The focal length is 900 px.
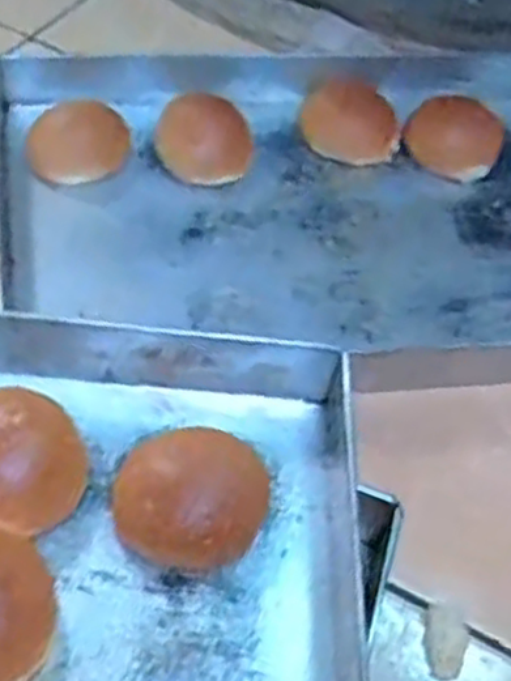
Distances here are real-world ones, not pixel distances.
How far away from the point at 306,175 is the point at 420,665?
0.515 metres

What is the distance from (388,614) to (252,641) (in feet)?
0.429

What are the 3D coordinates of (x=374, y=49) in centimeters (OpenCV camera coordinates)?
(13.1, -32.4, 104.6)

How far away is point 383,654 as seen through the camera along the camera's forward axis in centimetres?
60.7

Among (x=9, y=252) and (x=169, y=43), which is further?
(x=169, y=43)

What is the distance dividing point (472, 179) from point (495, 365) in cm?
26.3

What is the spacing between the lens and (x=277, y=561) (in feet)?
1.861

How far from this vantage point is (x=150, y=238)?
0.826 m

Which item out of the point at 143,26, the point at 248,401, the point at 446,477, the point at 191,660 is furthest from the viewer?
the point at 143,26

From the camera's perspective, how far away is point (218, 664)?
0.521 meters

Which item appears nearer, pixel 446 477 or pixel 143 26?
pixel 446 477

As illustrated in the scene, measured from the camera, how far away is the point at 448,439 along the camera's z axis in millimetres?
745

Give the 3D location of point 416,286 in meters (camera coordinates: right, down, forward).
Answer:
(0.146, -0.048, 0.849)

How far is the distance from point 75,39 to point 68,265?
505 millimetres

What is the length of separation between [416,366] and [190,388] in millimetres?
207

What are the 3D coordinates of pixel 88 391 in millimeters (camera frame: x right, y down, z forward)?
(-121, 37, 643)

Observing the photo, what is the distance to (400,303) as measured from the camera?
82.2 cm

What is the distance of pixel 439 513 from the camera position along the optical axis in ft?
2.314

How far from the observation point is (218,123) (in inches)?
35.47

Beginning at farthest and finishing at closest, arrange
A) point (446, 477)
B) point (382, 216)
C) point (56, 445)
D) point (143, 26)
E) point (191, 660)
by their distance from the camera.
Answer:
point (143, 26) → point (382, 216) → point (446, 477) → point (56, 445) → point (191, 660)

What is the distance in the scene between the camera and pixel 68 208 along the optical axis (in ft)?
2.729

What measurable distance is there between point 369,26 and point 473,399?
50.1 centimetres

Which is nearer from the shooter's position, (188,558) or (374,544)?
(188,558)
